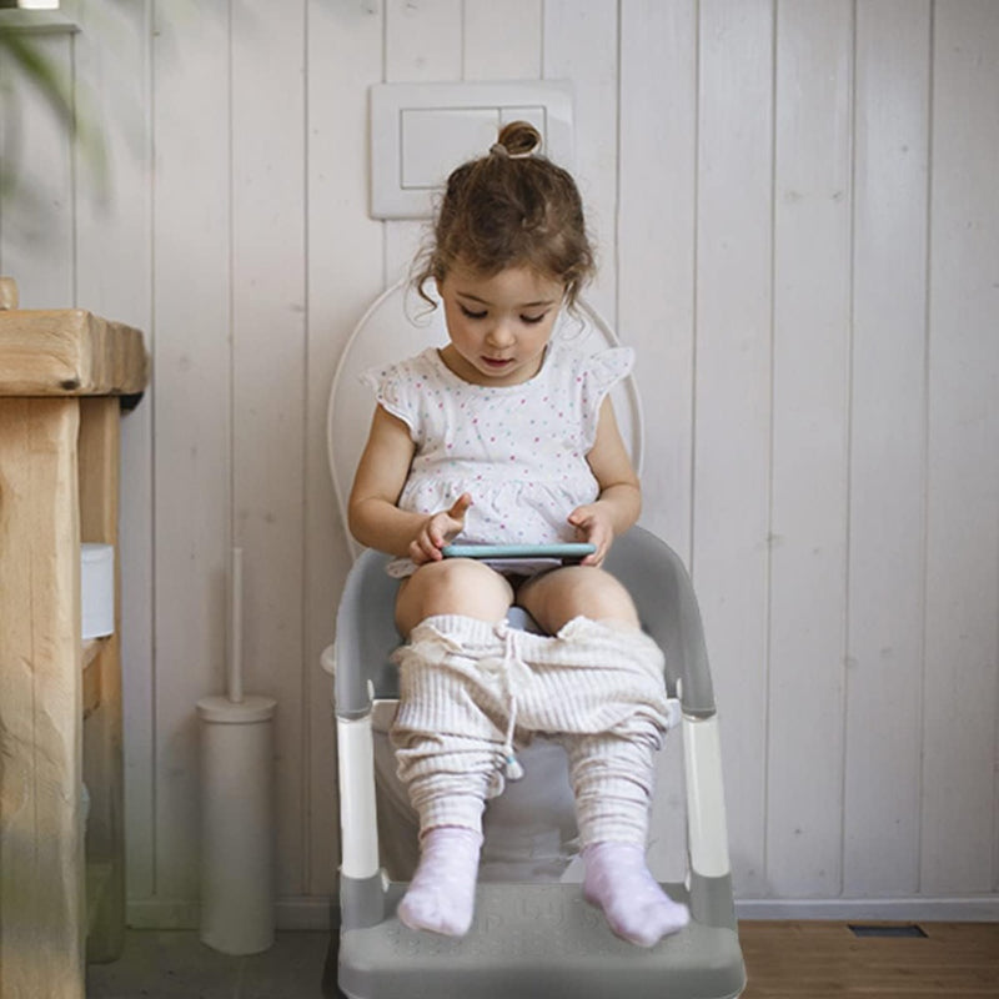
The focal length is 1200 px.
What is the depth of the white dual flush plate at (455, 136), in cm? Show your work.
Opposite edges: (369, 150), (572, 150)
Real size ≈ 25.5 cm
Size in the image = 572 - 369 = 203 px
Depth = focal length · real size / size in the image = 1200 · 25.5 / 203 = 150.7 cm
